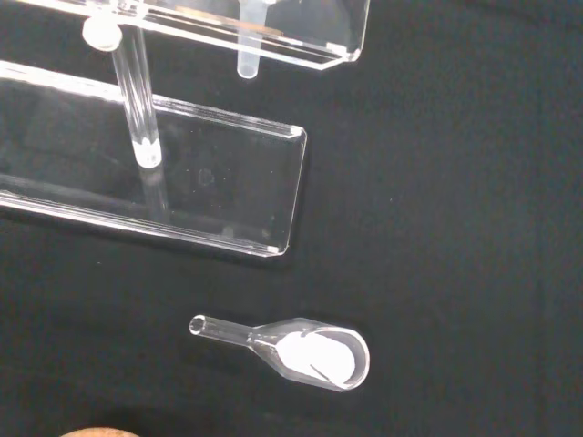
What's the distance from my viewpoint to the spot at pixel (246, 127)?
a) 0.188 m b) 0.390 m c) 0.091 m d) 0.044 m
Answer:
b
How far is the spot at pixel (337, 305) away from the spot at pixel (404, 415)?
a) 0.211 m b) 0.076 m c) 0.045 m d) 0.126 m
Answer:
b
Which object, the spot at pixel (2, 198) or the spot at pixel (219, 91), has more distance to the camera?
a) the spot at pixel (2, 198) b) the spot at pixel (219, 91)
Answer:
b
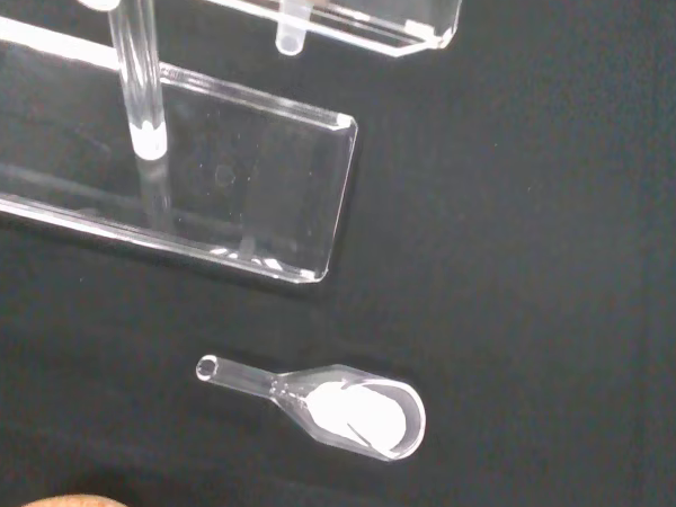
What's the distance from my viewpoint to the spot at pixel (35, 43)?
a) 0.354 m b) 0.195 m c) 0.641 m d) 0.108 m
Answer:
a
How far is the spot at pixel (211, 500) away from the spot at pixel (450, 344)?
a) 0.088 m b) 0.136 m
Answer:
b
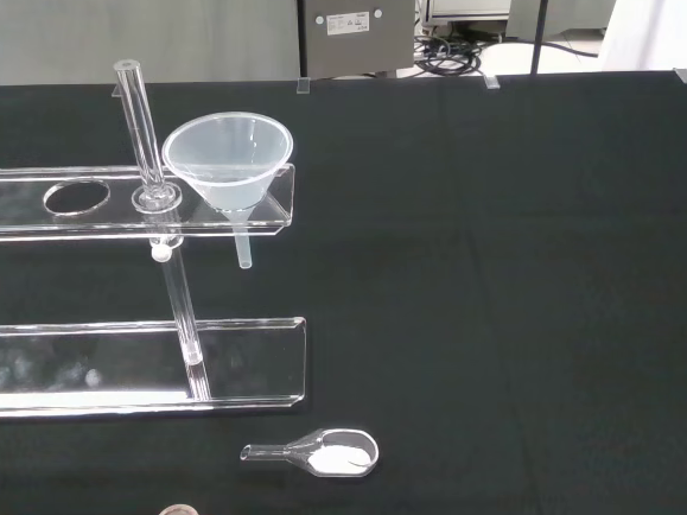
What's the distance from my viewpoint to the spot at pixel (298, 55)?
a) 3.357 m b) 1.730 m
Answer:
b
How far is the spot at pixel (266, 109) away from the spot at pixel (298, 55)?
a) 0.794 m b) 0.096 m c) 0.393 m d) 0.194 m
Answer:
a
